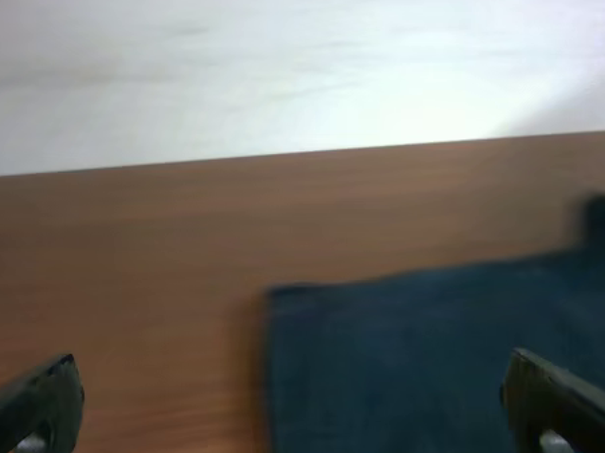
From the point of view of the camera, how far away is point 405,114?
0.621 meters

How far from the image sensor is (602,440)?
66mm

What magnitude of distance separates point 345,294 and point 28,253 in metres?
0.322

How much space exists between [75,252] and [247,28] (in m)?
0.331

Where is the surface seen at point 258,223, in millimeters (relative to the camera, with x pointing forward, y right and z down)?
(475, -48, -4)

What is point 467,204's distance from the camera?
49.7 centimetres

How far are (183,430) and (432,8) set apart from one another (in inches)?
21.60

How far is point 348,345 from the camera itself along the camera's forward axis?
325 millimetres

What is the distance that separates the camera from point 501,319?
1.132 ft

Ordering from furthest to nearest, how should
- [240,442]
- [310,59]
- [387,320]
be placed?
1. [310,59]
2. [387,320]
3. [240,442]

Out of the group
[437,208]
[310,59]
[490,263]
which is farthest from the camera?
[310,59]

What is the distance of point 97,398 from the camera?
0.950 ft

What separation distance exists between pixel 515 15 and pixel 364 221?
0.360 meters

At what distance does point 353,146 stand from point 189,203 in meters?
0.257

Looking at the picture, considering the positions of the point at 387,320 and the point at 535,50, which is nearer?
the point at 387,320

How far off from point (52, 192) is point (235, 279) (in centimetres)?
31.6

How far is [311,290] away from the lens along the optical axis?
0.379 m

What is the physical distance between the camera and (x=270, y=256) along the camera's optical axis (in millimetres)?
423

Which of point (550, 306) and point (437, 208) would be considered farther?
point (437, 208)

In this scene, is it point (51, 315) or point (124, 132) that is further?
point (124, 132)

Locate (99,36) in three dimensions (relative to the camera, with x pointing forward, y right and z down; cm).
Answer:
(51.7, -24.5, -23.0)

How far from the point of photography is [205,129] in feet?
1.952

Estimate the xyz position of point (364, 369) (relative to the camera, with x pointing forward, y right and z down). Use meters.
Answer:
(0.307, 0.043, 0.100)
